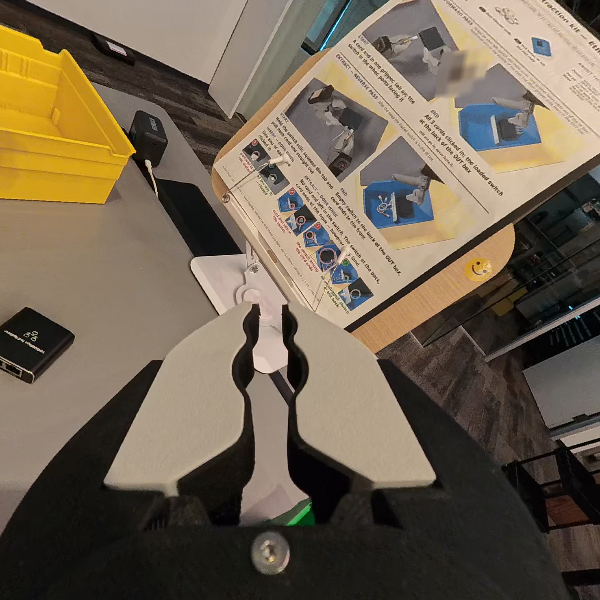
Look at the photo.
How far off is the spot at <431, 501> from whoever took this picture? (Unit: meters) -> 0.060 meters
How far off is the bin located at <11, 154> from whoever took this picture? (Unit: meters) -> 0.342 meters
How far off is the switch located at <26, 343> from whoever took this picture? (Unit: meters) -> 0.281 meters
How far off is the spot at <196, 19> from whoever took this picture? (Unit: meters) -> 2.842 meters
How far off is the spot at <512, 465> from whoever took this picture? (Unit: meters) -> 2.277 meters
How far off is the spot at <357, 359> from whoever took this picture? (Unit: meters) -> 0.096 meters
